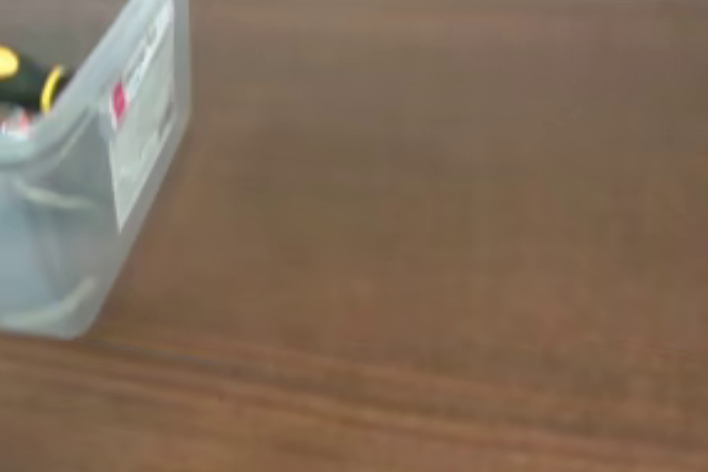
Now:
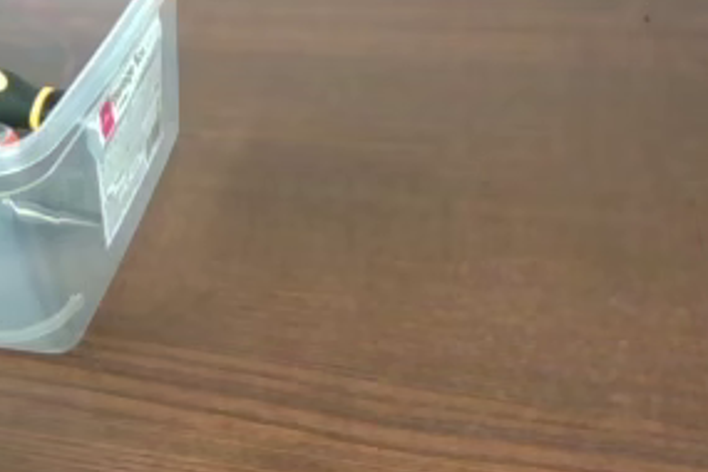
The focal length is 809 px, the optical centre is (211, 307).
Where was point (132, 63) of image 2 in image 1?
[145, 44]
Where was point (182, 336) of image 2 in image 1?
[195, 321]
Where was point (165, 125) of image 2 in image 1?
[177, 107]
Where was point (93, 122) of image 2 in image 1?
[105, 104]
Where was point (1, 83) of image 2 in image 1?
[12, 64]
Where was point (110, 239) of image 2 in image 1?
[122, 223]
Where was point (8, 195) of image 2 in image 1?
[20, 177]
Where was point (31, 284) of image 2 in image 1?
[42, 267]
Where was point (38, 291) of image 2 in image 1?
[49, 275]
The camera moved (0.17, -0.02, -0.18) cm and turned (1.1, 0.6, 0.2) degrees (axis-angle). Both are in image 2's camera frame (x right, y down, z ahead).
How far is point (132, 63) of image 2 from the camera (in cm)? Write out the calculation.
Match in image 1: (145, 44)
Lens distortion: small
Corrected for the turn = (145, 44) rotated by (-1.1, -0.6, -0.2) degrees = (136, 61)
Shift in x = 136 - 132 = 4 px, too small to triangulate
Depth ≈ 29.9 cm
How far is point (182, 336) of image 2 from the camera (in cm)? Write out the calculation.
Match in image 1: (195, 321)
Lens distortion: small
Corrected for the turn = (195, 321) rotated by (-1.1, -0.6, -0.2) degrees = (187, 337)
Shift in x = 187 - 182 = 5 px, too small to triangulate
Depth ≈ 31.4 cm
